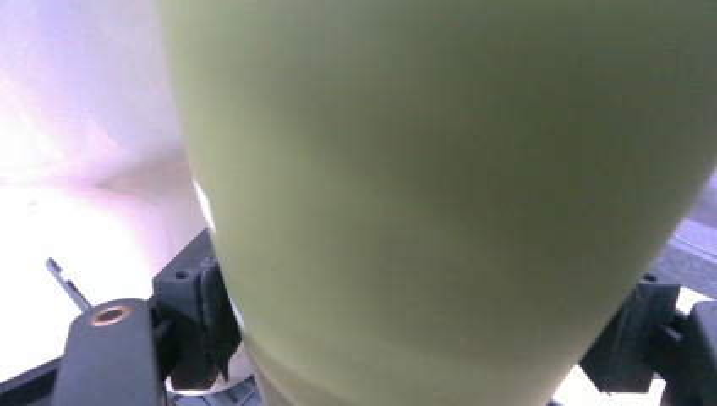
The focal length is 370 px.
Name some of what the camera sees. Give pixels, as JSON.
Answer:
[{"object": "green bottle", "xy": [438, 195]}]

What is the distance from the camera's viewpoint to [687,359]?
0.208ft

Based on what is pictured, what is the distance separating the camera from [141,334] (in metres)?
0.06

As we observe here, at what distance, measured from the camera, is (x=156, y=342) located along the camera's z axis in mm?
62

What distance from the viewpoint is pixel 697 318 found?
64 mm

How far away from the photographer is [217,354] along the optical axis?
0.244 feet

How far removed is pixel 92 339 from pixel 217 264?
2.4 cm

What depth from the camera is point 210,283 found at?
0.234 feet

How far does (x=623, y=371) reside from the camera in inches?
2.84

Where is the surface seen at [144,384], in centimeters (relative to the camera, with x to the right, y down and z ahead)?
(-2.8, 2.4, 4.9)

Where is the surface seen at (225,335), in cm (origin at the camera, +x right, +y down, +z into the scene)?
(-2.8, 2.8, 7.7)

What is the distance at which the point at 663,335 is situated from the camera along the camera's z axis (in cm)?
6.7
